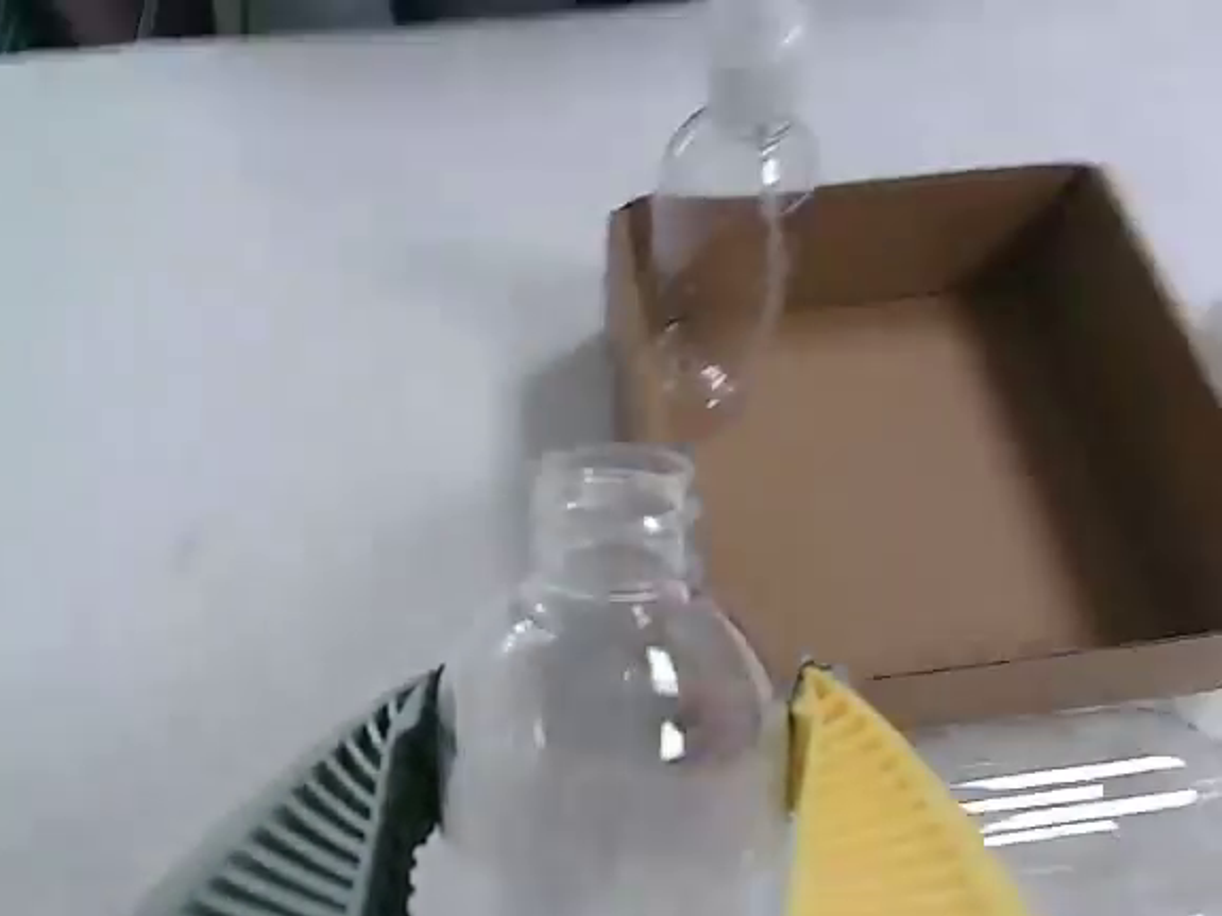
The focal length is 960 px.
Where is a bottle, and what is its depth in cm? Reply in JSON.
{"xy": [615, 721], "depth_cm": 10.2}
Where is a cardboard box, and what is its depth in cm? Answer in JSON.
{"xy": [959, 483], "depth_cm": 29.9}
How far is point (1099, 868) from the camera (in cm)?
24.4
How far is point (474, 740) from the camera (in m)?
0.109
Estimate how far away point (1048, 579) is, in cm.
28.2
